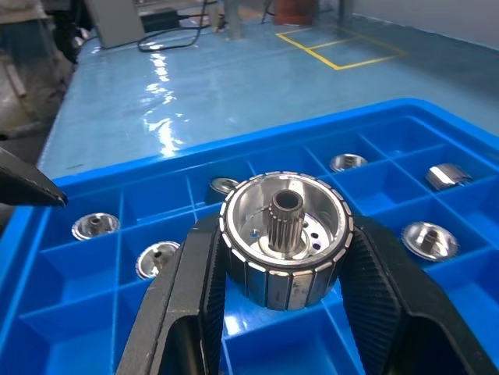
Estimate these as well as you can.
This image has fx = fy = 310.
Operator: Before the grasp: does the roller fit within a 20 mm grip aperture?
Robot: no
